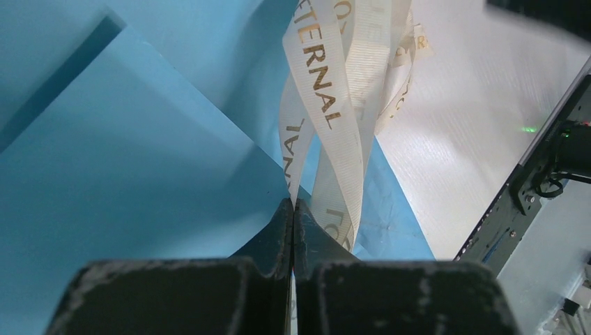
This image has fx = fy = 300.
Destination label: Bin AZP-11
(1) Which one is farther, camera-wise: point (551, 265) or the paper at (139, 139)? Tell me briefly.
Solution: The farther one is point (551, 265).
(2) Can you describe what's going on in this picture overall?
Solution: A dark gripper is holding pale, twisted strips with lettering printed on them, above smooth blue sheets or panels. To the right there is a whitish surface, along with a dark metal rail and a black device with a small green light.
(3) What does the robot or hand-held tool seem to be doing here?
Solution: It seems to be gripping or picking up some twisted printed strips.
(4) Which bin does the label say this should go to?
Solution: Bin AZP-11
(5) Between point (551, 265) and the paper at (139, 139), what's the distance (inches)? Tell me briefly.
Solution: They're about 27.9 inches apart.
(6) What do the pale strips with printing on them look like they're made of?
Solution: They look like thin paper or a ribbon-like tape.
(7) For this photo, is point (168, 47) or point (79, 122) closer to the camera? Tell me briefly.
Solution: Point (79, 122) is in front.
